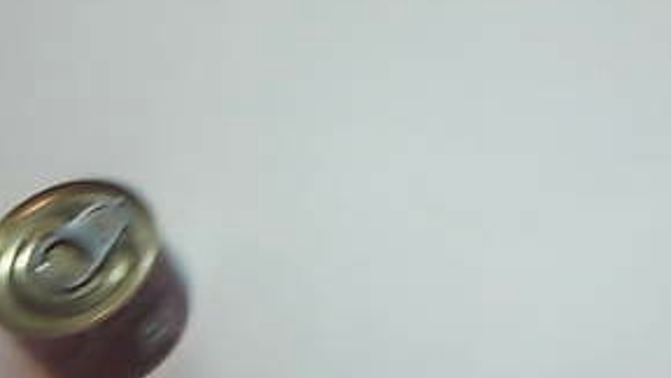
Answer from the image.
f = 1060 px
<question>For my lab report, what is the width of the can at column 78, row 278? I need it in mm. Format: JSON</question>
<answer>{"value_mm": 64}</answer>
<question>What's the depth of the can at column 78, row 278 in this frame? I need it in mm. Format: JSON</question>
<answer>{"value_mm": 305}</answer>
